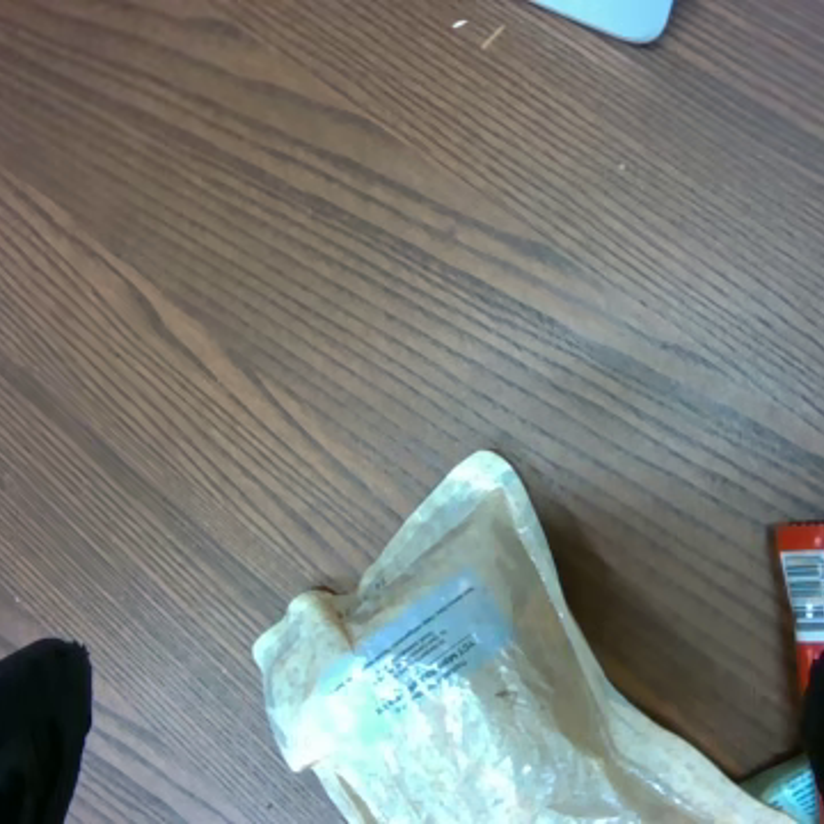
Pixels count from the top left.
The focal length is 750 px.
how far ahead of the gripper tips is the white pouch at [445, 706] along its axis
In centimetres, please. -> 13.4 cm
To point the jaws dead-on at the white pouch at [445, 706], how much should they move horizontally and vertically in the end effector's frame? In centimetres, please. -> 0.3 cm to the left; 14.5 cm down
